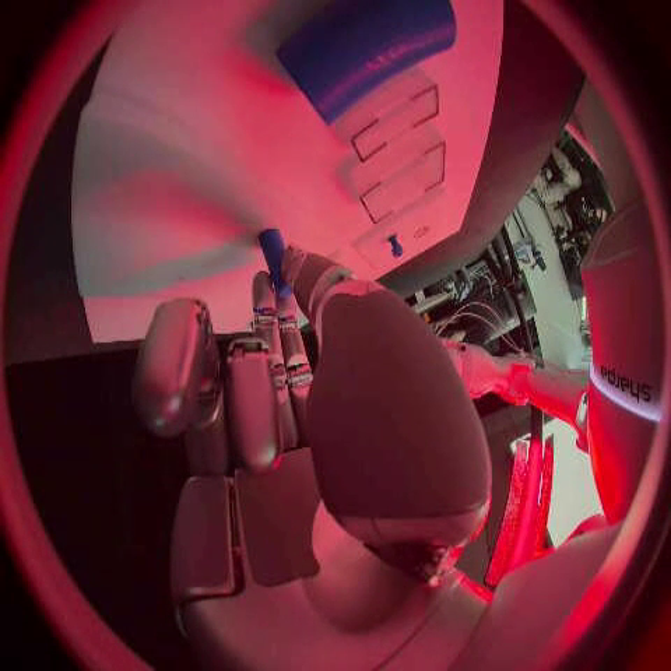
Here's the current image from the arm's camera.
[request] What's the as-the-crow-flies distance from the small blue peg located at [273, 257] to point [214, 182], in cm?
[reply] Around 5.5 cm.
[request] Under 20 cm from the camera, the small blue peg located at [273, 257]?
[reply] yes
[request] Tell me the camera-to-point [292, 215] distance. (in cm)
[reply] About 13.2 cm from the camera.
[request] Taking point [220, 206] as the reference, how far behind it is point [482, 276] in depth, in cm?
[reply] 101.3 cm behind.
